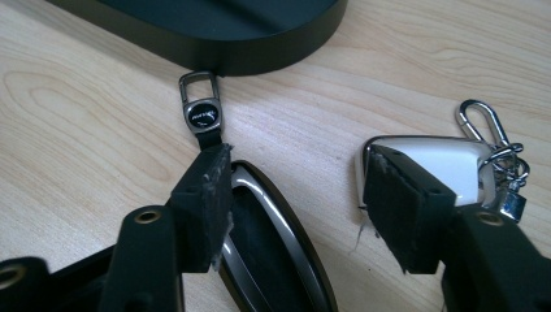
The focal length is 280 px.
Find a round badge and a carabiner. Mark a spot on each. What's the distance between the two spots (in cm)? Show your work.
Round badge: pixel (202, 117), depth ≈ 15.0 cm
Carabiner: pixel (477, 104), depth ≈ 16.3 cm
Gap in the image plane ≈ 15.6 cm
Depth gap = 16.3 − 15.0 = 1.3 cm
Straight-line distance = √(gap in the image plane² + depth gap²) = √(15.6² + 1.3²) = 15.7 cm
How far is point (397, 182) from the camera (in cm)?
8.2
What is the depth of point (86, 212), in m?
0.140
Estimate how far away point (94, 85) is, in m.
0.167
